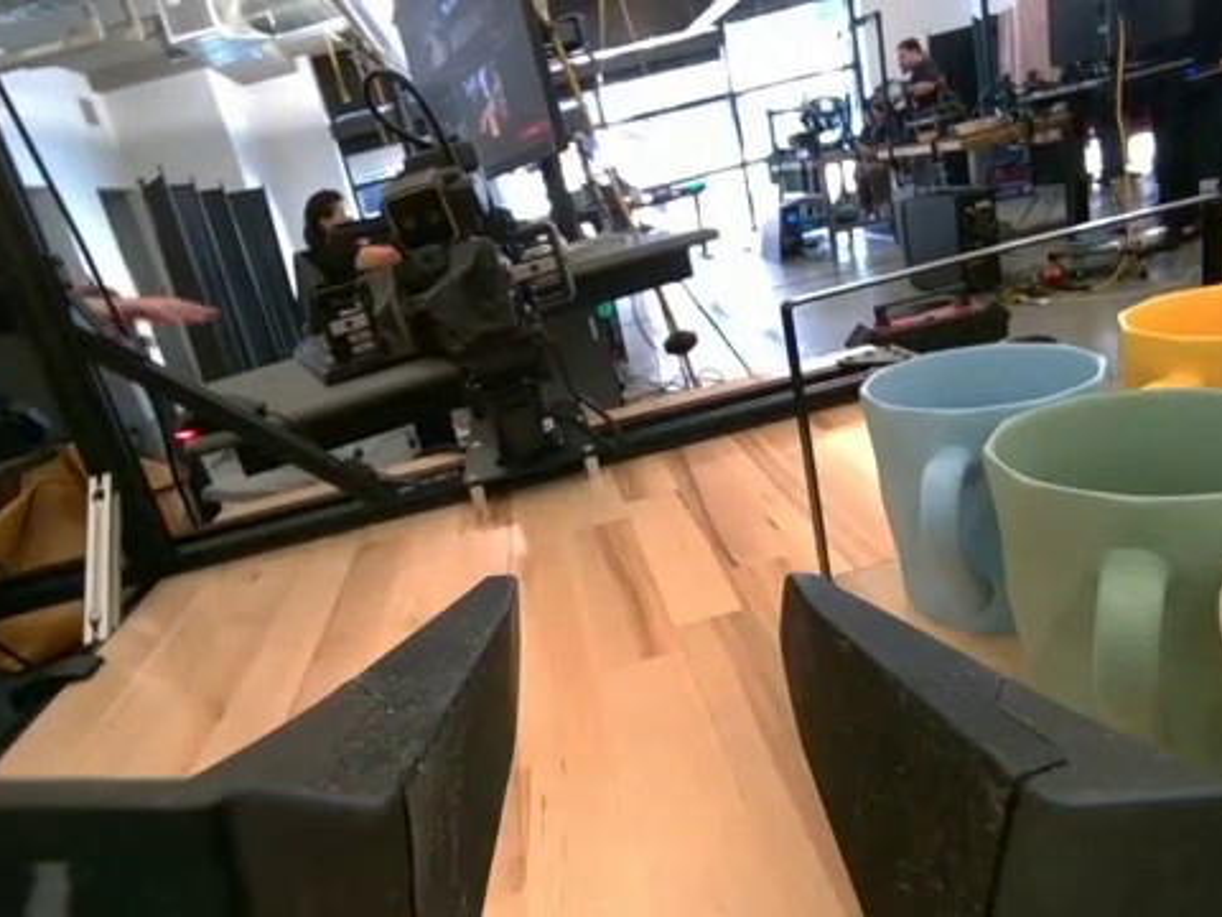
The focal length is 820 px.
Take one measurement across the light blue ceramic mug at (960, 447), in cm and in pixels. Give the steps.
Real span ≈ 11.3 cm
Edges: (906, 588), (1000, 343)
Span in the image = sqrt((1000 - 906)^2 + (588 - 343)^2) = 262 px
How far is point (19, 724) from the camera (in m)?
0.545
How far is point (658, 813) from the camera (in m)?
0.339
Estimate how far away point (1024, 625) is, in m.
0.257
